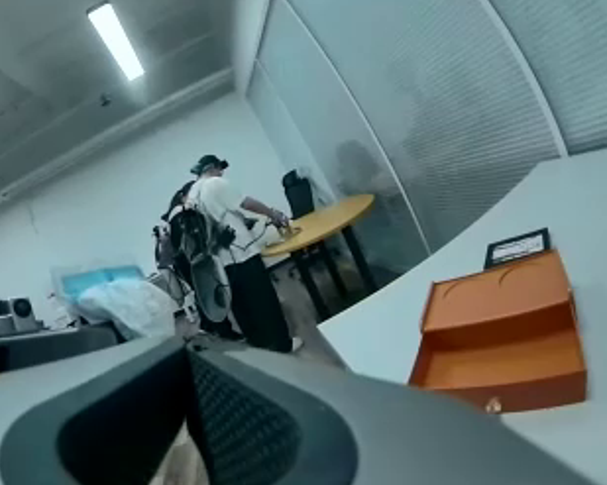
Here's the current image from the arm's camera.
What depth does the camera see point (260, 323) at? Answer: 1.99 m
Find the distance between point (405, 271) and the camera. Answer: 2.55 m
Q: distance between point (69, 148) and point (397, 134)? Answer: 4.21 m
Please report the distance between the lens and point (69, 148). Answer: 3.20 m
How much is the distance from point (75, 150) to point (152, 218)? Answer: 1.45 m
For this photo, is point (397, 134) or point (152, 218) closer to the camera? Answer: point (397, 134)
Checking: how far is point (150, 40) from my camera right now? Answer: 2.87 m
